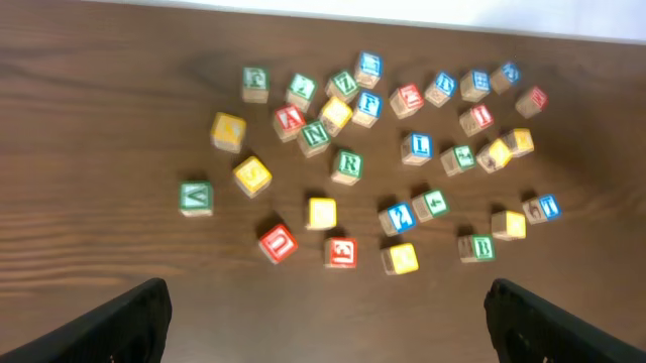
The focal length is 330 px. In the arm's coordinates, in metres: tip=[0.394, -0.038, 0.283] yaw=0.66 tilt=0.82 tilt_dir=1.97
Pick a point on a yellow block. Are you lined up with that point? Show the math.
Yellow block: pixel (402, 252)
Where the gripper would land if lowered straight down: (253, 295)
Offset right in the picture: about 0.166 m
Offset up in the picture: about 0.049 m
Picture right, in the arm's axes = (cos(yaw), sin(yaw)) = (cos(0.66), sin(0.66)) = (0.790, 0.613)
Picture up, in the arm's axes = (-sin(yaw), cos(yaw)) = (-0.613, 0.790)
Move = offset right * picture right + offset up * picture up = 0.166 * (0.790, 0.613) + 0.049 * (-0.613, 0.790) = (0.101, 0.140) m
Target = tip + move = (0.394, -0.038) + (0.101, 0.140) = (0.495, 0.102) m
Length of the move = sqrt(0.101^2 + 0.140^2) = 0.173 m
Lined up (within 0.02 m)? 0.173 >= 0.02, so no
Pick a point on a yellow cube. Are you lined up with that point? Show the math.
Yellow cube: pixel (252, 174)
Where the gripper would land if lowered straight down: (253, 295)
Offset right in the picture: about -0.012 m
Offset up in the picture: about 0.127 m
Picture right, in the arm's axes = (cos(yaw), sin(yaw)) = (cos(0.66), sin(0.66)) = (0.790, 0.613)
Picture up, in the arm's axes = (-sin(yaw), cos(yaw)) = (-0.613, 0.790)
Move = offset right * picture right + offset up * picture up = -0.012 * (0.790, 0.613) + 0.127 * (-0.613, 0.790) = (-0.087, 0.093) m
Target = tip + move = (0.394, -0.038) + (-0.087, 0.093) = (0.307, 0.055) m
Length of the move = sqrt((-0.087)^2 + 0.093^2) = 0.127 m
Lined up (within 0.02 m)? 0.127 >= 0.02, so no
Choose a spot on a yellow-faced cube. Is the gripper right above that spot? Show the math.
Yellow-faced cube: pixel (227, 130)
Where the gripper would land if lowered straight down: (253, 295)
Offset right in the picture: about -0.045 m
Offset up in the picture: about 0.177 m
Picture right, in the arm's axes = (cos(yaw), sin(yaw)) = (cos(0.66), sin(0.66)) = (0.790, 0.613)
Picture up, in the arm's axes = (-sin(yaw), cos(yaw)) = (-0.613, 0.790)
Move = offset right * picture right + offset up * picture up = -0.045 * (0.790, 0.613) + 0.177 * (-0.613, 0.790) = (-0.144, 0.112) m
Target = tip + move = (0.394, -0.038) + (-0.144, 0.112) = (0.250, 0.074) m
Length of the move = sqrt((-0.144)^2 + 0.112^2) = 0.182 m
Lined up (within 0.02 m)? 0.182 >= 0.02, so no
